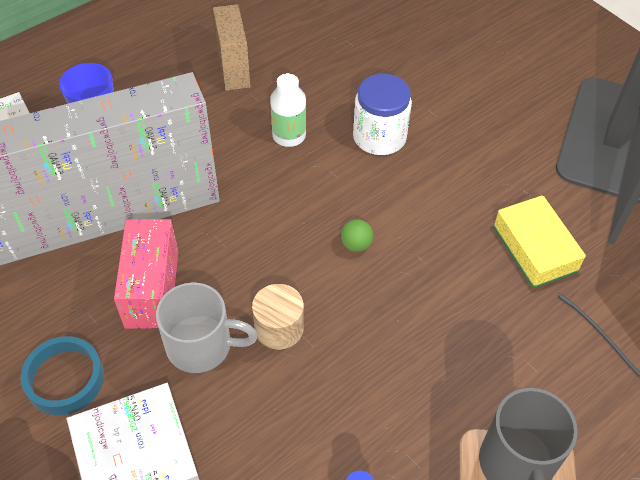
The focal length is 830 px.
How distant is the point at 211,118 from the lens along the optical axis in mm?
1246

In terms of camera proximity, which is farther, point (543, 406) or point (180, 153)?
point (180, 153)

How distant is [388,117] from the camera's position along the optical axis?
114.3cm

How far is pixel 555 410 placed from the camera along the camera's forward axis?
720mm

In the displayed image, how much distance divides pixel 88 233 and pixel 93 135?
7.10 inches

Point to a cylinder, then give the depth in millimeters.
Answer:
(278, 316), 989 millimeters

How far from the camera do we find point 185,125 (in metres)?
1.014

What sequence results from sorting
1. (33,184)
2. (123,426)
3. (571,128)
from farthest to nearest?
1. (571,128)
2. (33,184)
3. (123,426)

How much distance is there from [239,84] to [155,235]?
1.133 ft

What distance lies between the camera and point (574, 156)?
1.198m

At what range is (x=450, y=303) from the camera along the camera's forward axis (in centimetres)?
106.5

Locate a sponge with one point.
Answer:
(538, 241)

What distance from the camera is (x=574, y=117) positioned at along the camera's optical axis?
124.2 cm

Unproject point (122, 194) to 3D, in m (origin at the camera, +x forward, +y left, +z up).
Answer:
(1.069, 0.254, 0.059)

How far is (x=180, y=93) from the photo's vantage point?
3.293 feet

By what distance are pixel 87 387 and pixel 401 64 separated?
0.697 meters

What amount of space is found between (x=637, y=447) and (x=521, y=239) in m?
0.287

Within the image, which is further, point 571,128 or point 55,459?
point 571,128

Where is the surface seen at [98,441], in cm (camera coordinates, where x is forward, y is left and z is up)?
(92.1, 24.5, -22.3)
